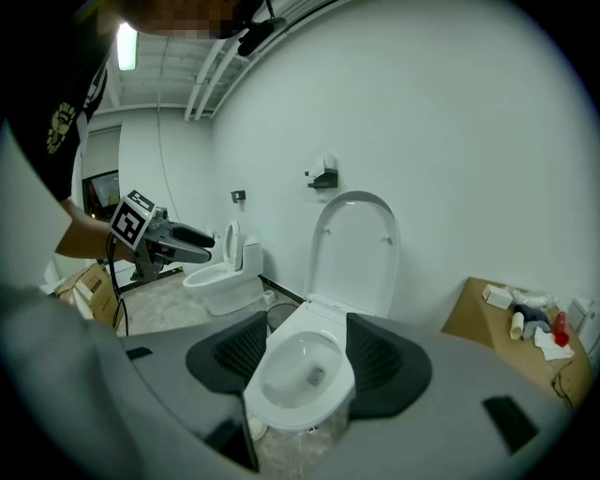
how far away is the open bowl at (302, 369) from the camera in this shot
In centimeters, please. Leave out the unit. 57.9
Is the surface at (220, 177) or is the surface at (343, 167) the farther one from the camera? surface at (220, 177)
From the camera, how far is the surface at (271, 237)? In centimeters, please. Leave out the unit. 136.7
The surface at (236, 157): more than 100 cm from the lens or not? Yes.
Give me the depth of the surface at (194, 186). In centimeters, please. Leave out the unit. 198.0
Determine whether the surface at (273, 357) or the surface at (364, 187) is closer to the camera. surface at (273, 357)
